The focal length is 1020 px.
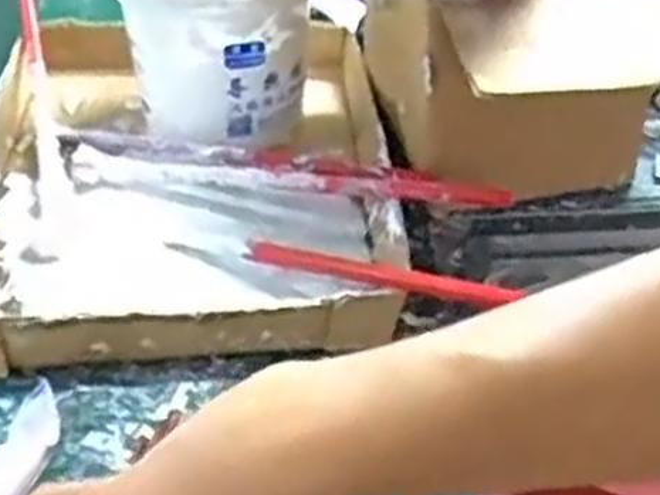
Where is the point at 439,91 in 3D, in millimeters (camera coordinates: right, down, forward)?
(61, -87, 561)

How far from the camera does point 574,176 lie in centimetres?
63.5

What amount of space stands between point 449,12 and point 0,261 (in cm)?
28.1

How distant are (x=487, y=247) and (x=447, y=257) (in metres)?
0.027

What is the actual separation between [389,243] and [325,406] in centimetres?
28.7

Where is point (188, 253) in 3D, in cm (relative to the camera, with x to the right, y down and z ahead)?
(-7.9, 0.3, 58.4)

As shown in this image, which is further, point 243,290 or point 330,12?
point 330,12

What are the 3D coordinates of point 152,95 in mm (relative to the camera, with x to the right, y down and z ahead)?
(-112, -97, 667)

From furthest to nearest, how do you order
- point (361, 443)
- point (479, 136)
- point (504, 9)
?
point (479, 136)
point (504, 9)
point (361, 443)

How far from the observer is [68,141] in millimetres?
657

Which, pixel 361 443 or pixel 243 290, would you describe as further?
pixel 243 290

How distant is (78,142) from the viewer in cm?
65.1

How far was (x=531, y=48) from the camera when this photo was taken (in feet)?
1.682

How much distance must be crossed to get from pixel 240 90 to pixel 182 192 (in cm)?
7.3

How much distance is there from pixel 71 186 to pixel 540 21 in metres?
0.295

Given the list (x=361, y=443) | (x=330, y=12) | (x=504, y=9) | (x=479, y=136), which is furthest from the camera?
(x=330, y=12)

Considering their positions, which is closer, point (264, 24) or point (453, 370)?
point (453, 370)

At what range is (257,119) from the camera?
0.659 metres

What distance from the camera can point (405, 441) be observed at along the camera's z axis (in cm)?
28.5

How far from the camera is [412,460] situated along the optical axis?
0.947 feet

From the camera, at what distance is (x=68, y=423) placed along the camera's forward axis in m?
0.496

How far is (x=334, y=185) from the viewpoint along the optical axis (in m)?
0.595

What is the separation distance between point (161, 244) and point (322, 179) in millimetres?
98
